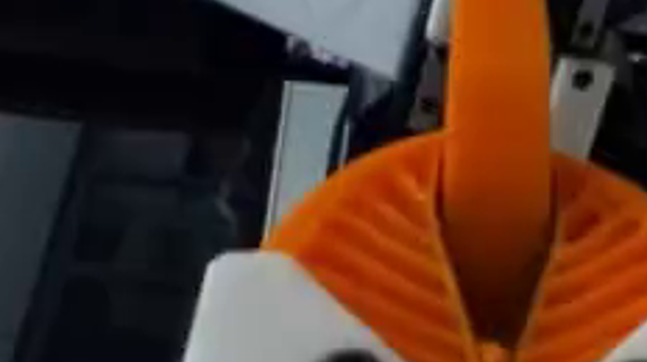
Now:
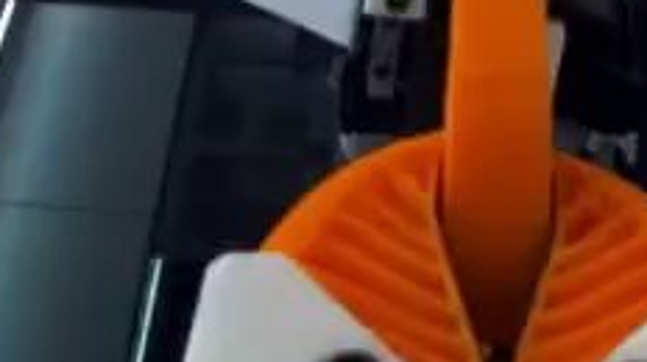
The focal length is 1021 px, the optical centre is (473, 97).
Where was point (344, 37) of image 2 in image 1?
[390, 67]
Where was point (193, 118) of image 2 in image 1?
[80, 231]
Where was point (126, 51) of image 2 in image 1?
[3, 163]
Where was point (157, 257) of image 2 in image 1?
out of view
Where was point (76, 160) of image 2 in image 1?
out of view
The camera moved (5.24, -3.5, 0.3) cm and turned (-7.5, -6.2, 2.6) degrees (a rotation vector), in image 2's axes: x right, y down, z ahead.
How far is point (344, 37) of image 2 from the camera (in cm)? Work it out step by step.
Match in image 1: (390, 67)
Lens distortion: small
Corrected for the turn = (390, 67) rotated by (7.5, 6.2, -2.6) degrees = (496, -67)
Shift in x = 496 - 344 = 152 px
Pixels from centre = 496 - 473 = 23 px
Depth = (focal length * move right - pixels from centre * move ahead) / shift = (1021 * 5.24 - 23 * 0.3) / 152 = (5350.04 - 6.9) / 152 = 5343.14 / 152 = 35.2 cm
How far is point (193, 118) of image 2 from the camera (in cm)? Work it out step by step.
Match in image 1: (80, 231)
Lens distortion: small
Corrected for the turn = (80, 231) rotated by (7.5, 6.2, -2.6) degrees = (208, 109)
Shift in x = 208 - 193 = 15 px
Pixels from centre = 208 - 473 = -265 px
Depth = (focal length * move right - pixels from centre * move ahead) / shift = (1021 * 5.24 - (-265) * 0.3) / 15 = (5350.04 - (-79.5)) / 15 = 5429.54 / 15 = 362.0 cm
